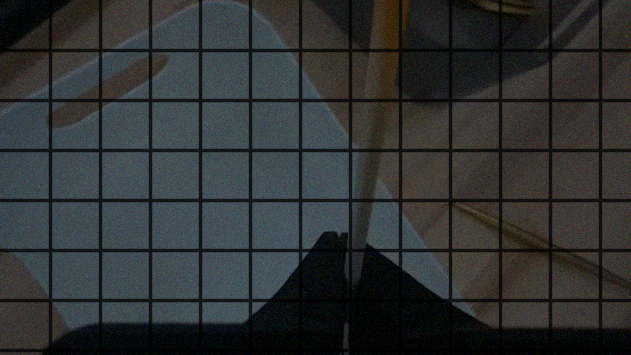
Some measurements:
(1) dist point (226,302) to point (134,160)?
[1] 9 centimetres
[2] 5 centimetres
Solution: [1]
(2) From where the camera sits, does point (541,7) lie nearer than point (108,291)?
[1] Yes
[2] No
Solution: [2]
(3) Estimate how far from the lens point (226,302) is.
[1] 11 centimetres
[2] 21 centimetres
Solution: [2]
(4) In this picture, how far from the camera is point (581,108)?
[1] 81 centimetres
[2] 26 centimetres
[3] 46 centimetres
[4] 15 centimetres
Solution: [2]
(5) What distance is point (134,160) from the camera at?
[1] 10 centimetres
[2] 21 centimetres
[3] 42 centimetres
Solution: [2]
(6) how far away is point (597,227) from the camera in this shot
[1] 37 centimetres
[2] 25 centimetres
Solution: [2]
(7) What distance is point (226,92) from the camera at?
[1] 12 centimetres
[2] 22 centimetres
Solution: [2]
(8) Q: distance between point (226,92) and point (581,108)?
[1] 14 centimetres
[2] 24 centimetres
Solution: [2]
